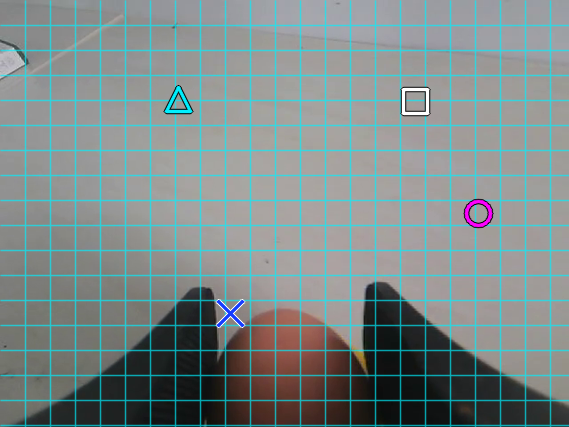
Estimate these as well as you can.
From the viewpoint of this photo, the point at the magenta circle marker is 23.3 centimetres away.
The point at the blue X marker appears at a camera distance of 10.0 centimetres.
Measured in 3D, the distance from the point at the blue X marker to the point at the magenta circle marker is 17.7 centimetres.
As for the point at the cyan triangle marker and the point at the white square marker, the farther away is the point at the cyan triangle marker.
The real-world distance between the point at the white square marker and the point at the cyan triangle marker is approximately 21.0 centimetres.
